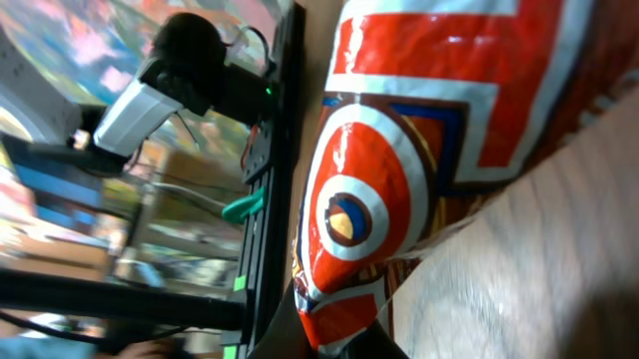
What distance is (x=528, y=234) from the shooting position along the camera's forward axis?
0.136 m

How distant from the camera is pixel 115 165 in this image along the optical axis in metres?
0.491

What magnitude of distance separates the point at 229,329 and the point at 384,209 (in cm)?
27.1

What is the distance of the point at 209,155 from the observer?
145.9 centimetres

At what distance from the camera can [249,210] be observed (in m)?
0.350

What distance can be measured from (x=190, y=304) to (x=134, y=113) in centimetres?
25.8

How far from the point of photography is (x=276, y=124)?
0.379 meters

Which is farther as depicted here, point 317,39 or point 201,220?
point 201,220

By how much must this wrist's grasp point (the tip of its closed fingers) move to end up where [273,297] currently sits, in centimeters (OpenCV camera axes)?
(-3.8, 7.1, 19.2)

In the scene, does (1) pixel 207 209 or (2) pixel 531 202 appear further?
(1) pixel 207 209

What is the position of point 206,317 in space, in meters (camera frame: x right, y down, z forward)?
(-0.092, 0.117, 0.269)

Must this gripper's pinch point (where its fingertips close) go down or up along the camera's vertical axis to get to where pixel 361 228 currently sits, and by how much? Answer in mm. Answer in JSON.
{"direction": "up", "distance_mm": 26}

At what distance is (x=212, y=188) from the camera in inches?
60.46

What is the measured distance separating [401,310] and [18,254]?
3938mm

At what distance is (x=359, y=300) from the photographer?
0.063 meters

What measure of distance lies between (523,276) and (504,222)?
25 millimetres

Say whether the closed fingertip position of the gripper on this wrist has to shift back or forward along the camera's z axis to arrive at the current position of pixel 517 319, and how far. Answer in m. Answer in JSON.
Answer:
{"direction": "forward", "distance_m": 0.034}

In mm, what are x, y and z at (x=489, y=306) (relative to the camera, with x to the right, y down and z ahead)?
(75, 56, 140)

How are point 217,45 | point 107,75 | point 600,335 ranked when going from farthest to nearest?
point 107,75, point 217,45, point 600,335

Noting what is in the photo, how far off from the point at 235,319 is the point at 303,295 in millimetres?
247

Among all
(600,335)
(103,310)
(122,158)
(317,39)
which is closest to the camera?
(600,335)

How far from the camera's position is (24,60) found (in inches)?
15.66

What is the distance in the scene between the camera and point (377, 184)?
0.176 ft

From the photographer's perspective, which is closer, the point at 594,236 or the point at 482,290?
the point at 594,236

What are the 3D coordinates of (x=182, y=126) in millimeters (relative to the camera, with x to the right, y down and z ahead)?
(-541, -210, 1302)

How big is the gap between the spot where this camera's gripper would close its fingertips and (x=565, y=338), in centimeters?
9.4

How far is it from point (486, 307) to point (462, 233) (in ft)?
0.117
